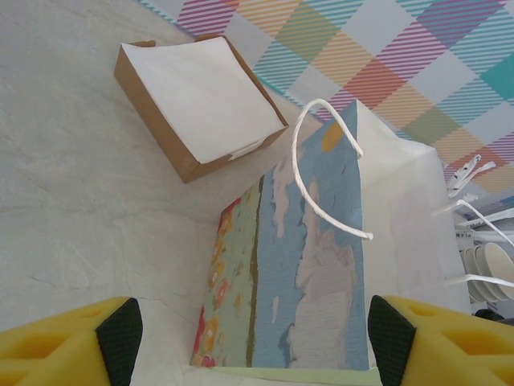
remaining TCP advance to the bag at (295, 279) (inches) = 4.8
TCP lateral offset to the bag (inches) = right by 1.3
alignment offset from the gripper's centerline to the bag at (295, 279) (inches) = right by 1.3, down by 3.7
